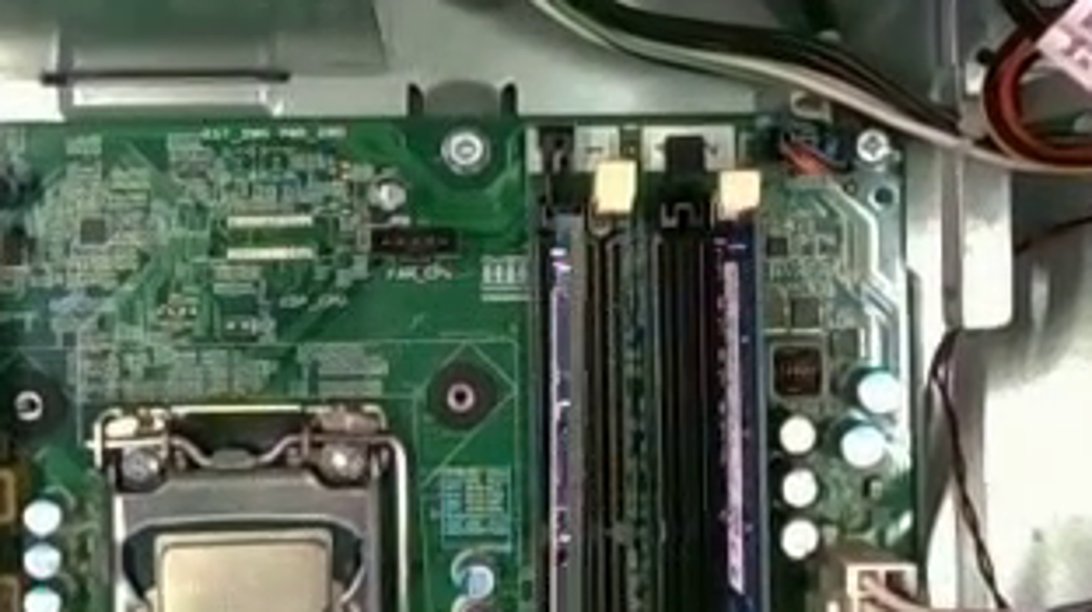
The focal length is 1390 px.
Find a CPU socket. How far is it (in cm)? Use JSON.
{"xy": [250, 508], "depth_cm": 23.8}
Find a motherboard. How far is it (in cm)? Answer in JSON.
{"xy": [99, 519], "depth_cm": 24.0}
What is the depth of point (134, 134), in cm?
24.3
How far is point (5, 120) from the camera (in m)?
0.24
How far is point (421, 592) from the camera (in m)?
0.24
